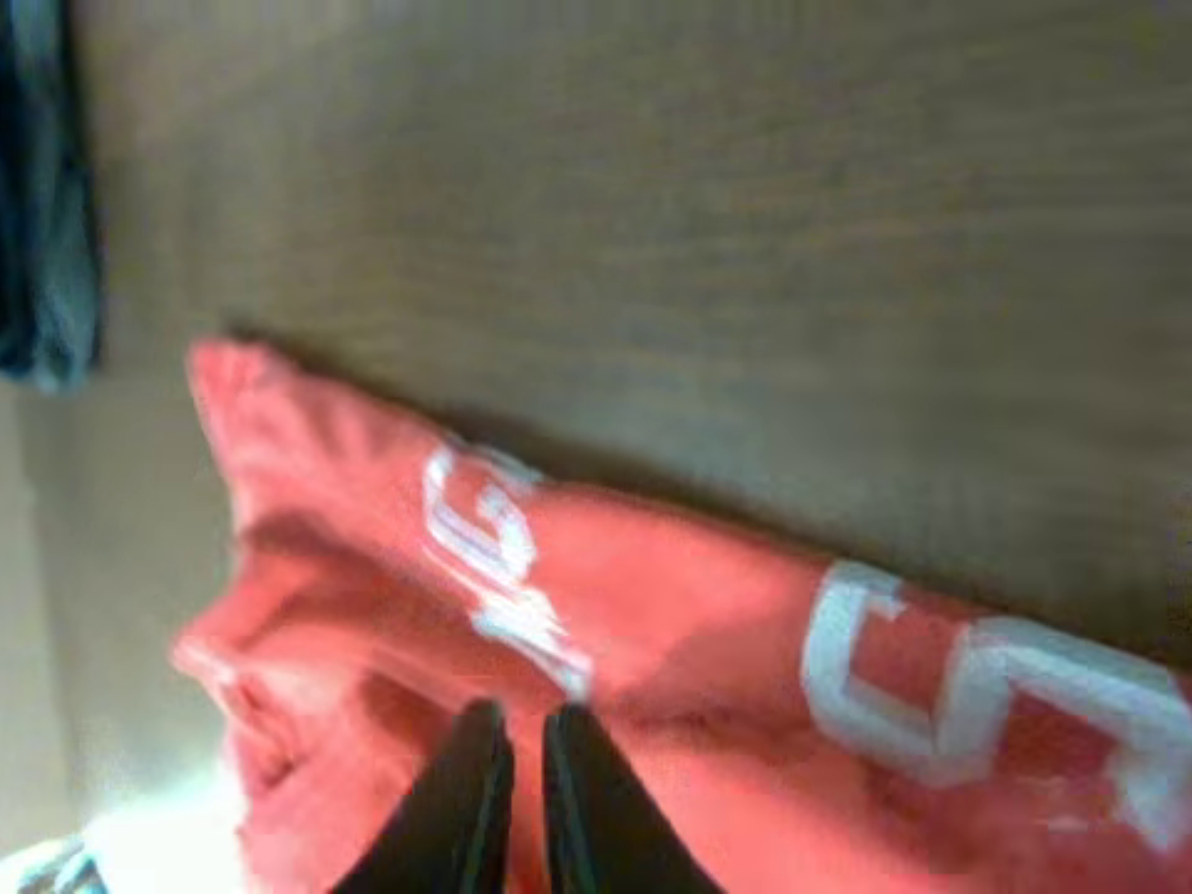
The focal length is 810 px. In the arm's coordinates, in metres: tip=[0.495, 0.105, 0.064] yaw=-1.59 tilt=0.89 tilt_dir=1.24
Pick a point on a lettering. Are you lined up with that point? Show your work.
Lettering: at (979, 696)
Going straight down, the gripper lands at: (806, 612)
Gap right in the picture ≈ 0.027 m
Gap up in the picture ≈ -0.003 m
Picture right, in the arm's axes = (cos(yaw), sin(yaw)) = (cos(-1.59), sin(-1.59)) = (-0.019, -1.000)
Picture up, in the arm's axes = (-sin(yaw), cos(yaw)) = (1.000, -0.019)
Move = gap right × picture right + gap up × picture up = 0.027 × (-0.019, -1.000) + (-0.003) × (1.000, -0.019) = (-0.004, -0.027) m
Goal = tip + move = (0.495, 0.105) + (-0.004, -0.027) = (0.491, 0.078) m
Length of the move = √((-0.004)² + (-0.027)²) = 0.027 m
Lined up (within 0.02 m)? 0.027 ≥ 0.02, so no
